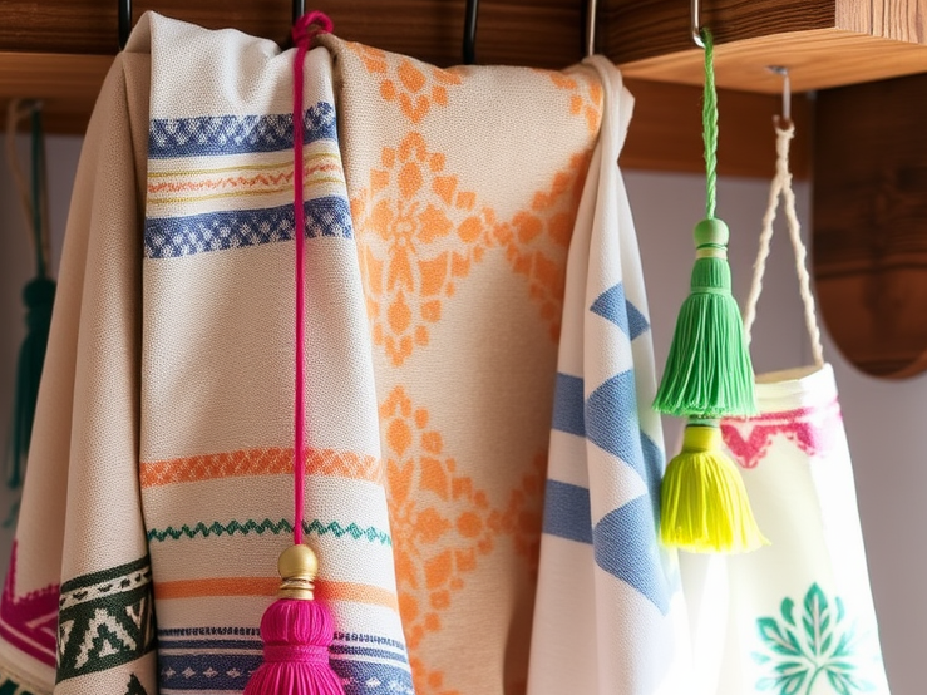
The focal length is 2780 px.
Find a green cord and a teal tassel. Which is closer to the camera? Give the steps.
Green cord: pixel (710, 124), depth: about 99.2 cm
Teal tassel: pixel (30, 302), depth: about 109.3 cm
Compare the depths: 99.2 < 109.3
Closer: green cord
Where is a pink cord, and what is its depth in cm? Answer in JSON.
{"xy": [302, 54], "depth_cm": 95.9}
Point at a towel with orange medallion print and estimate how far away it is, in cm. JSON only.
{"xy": [463, 394], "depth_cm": 100.8}
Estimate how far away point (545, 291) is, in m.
1.01
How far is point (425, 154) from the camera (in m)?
0.98
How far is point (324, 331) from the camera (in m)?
0.95
